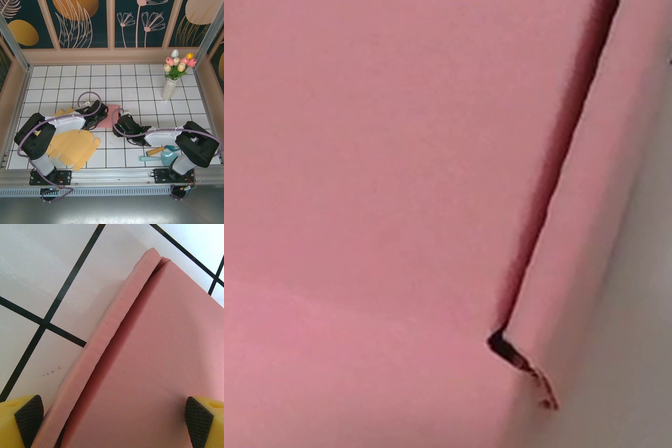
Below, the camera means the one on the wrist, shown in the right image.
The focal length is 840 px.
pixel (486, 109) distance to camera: 10 centimetres.
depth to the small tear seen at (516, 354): 10 centimetres.
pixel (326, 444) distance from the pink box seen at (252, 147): 4 centimetres.
